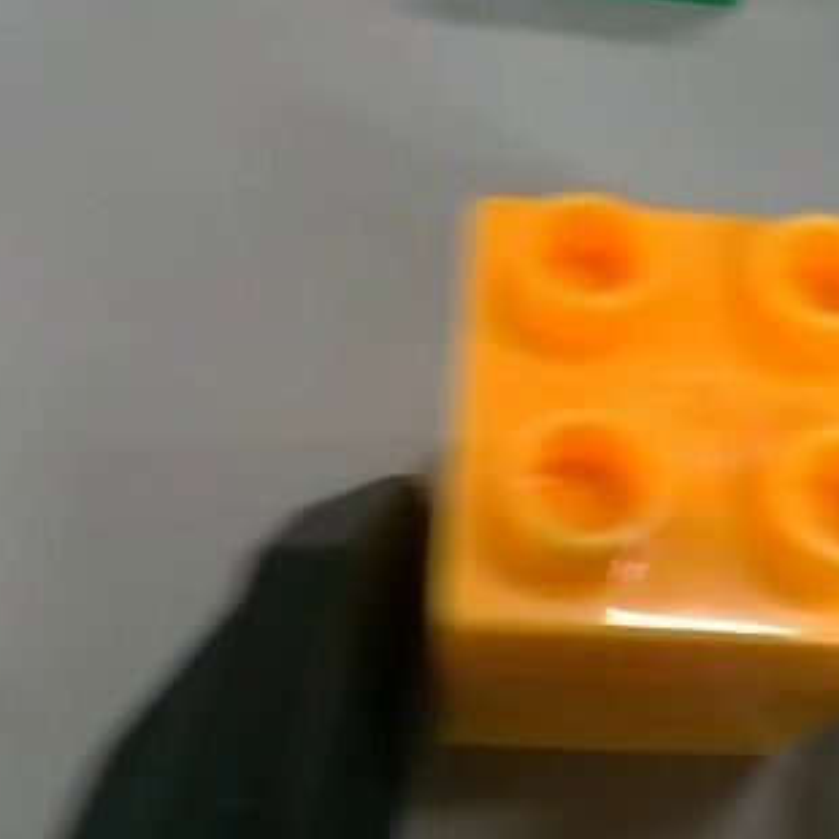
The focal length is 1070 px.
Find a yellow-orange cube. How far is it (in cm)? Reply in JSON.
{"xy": [691, 545], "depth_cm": 7.5}
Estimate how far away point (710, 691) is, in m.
0.085
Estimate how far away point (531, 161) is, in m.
0.131
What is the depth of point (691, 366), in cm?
8.2
